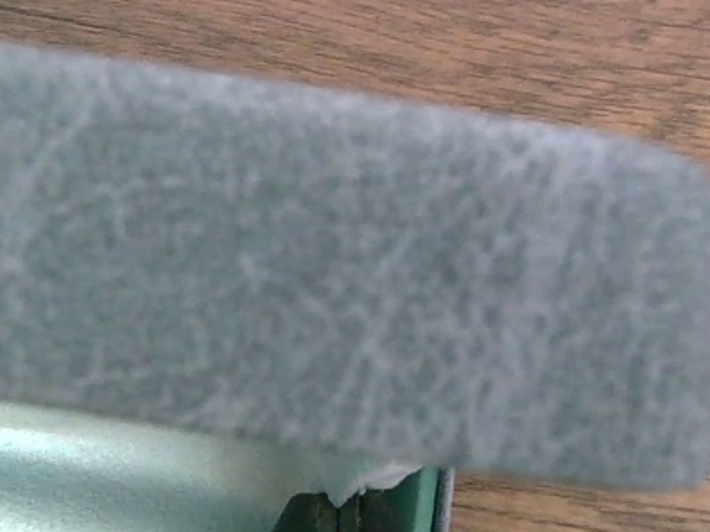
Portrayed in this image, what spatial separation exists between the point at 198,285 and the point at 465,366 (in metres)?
0.01

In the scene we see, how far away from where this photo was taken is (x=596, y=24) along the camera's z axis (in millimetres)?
121

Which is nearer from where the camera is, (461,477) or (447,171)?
(447,171)

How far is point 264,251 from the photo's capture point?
31 millimetres

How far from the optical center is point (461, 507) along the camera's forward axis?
0.362ft

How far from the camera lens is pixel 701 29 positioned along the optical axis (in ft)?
0.40

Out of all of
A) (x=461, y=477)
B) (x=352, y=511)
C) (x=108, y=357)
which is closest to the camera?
(x=108, y=357)

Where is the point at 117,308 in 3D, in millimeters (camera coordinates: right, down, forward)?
(-10, 2, 30)

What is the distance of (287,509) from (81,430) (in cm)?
3.8

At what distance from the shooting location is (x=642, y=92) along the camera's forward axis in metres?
0.12

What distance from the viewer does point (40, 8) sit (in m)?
0.12

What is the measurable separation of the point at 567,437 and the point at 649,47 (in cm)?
10.8

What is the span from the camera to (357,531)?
0.264ft

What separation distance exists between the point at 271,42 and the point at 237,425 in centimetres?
10.0

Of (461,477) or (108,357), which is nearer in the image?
(108,357)

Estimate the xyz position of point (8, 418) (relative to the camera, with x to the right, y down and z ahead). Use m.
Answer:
(-0.052, 0.023, 0.102)

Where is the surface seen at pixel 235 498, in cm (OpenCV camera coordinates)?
(-1.8, 3.5, 10.4)

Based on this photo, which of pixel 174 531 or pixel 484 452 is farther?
pixel 174 531

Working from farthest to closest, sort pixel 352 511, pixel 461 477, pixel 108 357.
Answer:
pixel 461 477, pixel 352 511, pixel 108 357

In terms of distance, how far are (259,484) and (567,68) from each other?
0.09 m

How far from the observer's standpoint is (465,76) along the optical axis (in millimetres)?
119

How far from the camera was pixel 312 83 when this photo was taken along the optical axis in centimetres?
11.8
